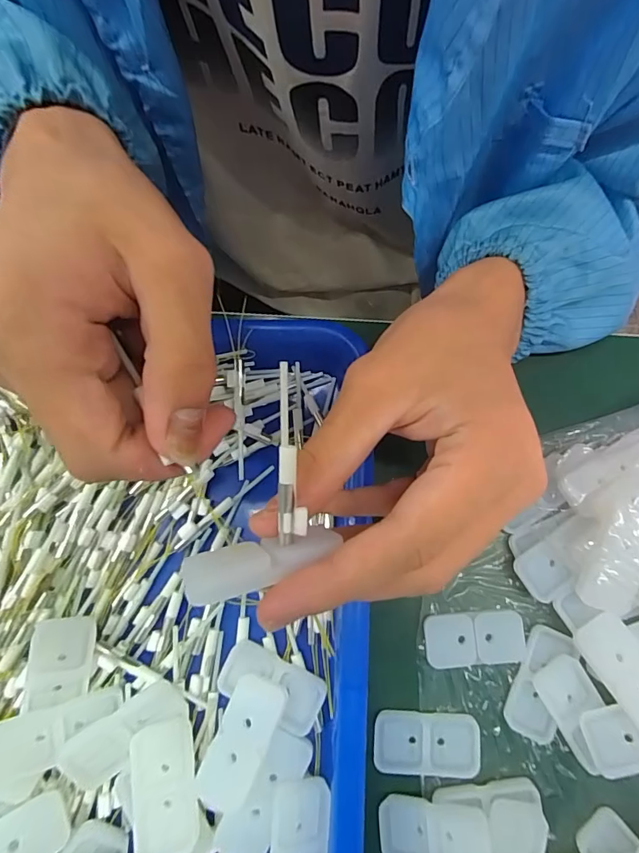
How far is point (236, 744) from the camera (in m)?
0.182
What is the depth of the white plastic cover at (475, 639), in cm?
21.1
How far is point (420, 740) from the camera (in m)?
0.196
